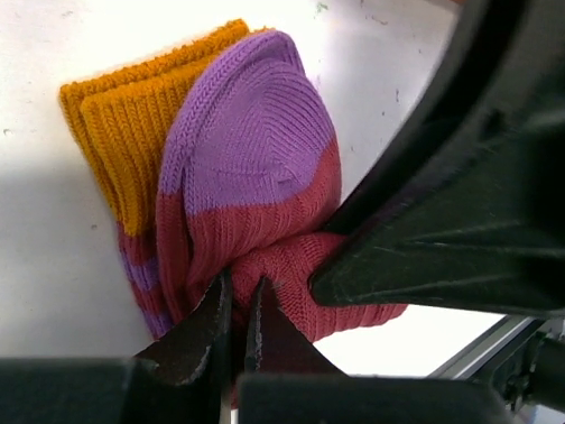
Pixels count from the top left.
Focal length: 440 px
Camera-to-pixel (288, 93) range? ~14.6 cm
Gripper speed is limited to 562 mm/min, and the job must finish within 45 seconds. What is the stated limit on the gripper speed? 562 mm/min
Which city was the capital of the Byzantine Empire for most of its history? Constantinople
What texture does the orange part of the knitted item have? It has a ribbed, knitted texture.
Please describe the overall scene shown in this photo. Dark gripper fingers reach in from the right and the bottom towards folded knitted socks coloured orange, purple and dark red. The socks rest on a pale surface with a few small specks on it.
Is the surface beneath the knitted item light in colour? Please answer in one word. Yes
